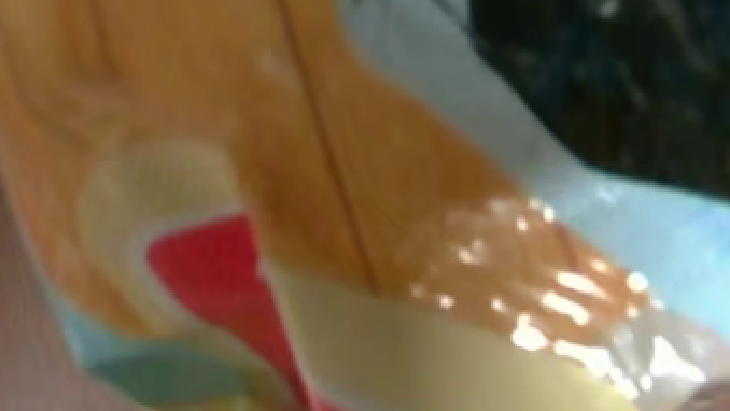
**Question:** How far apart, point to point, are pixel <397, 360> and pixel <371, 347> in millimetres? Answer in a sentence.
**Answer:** I'd say 2 millimetres.

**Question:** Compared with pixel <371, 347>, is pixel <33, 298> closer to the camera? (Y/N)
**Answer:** N

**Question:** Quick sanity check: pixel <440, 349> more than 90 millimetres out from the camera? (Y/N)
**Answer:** N

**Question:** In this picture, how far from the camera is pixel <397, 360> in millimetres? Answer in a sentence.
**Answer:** I'd say 57 millimetres.

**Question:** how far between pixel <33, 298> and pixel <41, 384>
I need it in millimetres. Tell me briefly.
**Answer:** ~27 millimetres

